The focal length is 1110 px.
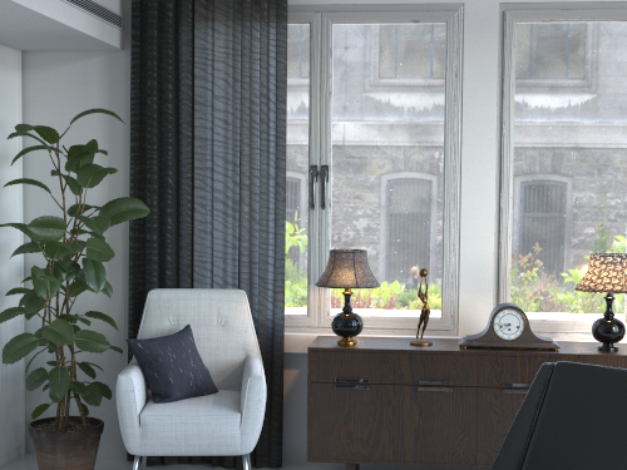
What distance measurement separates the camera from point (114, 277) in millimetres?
5168

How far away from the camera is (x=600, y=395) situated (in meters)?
2.76

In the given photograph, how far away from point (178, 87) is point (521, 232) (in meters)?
1.66

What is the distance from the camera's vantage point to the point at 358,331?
4647 millimetres

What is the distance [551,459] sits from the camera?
9.08 feet

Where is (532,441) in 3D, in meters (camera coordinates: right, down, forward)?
(0.56, 0.53, 2.82)

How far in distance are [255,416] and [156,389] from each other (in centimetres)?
44

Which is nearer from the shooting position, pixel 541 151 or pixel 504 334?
pixel 504 334

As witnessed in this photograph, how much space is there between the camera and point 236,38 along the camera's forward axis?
492cm

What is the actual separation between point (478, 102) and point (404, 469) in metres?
1.68

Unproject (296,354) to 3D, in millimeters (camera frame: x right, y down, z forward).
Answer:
(-77, 547, 5079)

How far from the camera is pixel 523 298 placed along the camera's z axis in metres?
4.97

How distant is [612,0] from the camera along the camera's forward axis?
15.9 feet

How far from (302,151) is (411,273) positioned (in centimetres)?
75

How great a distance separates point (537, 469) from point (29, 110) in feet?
10.7

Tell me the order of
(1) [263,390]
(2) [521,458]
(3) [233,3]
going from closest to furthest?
(2) [521,458] < (1) [263,390] < (3) [233,3]

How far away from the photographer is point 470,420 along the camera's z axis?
178 inches

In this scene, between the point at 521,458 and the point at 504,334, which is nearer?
the point at 521,458

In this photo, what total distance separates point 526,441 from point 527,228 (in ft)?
7.34

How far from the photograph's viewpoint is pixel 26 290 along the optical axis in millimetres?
4806

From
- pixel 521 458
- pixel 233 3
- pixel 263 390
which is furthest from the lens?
pixel 233 3

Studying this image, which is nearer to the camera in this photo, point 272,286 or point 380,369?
point 380,369

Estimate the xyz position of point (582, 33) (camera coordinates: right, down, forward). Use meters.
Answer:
(1.18, -0.88, 4.90)
